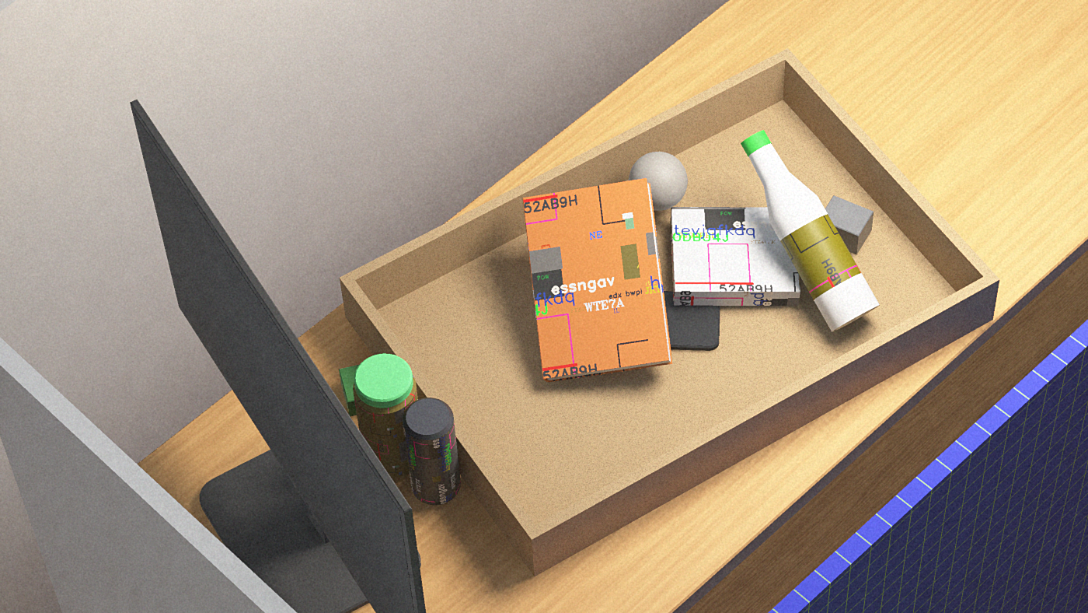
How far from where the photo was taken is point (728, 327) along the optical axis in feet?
10.03

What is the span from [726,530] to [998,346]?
1.14 m

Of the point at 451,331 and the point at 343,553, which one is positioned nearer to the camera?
the point at 343,553

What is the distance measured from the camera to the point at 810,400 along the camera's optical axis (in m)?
2.95

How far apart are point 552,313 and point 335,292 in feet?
2.56

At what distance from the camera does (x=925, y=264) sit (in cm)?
309.8

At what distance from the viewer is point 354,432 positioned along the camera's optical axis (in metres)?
2.48

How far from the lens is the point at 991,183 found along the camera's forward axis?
3.17m

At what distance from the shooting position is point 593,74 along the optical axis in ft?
12.78

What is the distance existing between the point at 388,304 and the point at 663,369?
32.0 cm

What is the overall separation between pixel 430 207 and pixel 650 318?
33.65 inches

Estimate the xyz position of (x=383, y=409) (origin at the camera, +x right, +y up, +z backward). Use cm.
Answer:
(-16.6, -10.7, -285.2)

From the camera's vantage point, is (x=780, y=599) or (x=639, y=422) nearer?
(x=639, y=422)

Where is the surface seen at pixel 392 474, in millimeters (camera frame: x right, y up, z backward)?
(-162, -179, -2946)

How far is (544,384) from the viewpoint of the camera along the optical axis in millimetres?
3019

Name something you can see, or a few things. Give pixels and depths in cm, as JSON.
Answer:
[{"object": "block", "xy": [850, 222], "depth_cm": 309.0}, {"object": "book", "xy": [597, 281], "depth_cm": 300.5}]

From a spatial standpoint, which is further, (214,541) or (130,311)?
(130,311)

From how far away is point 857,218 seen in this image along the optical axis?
121.75 inches
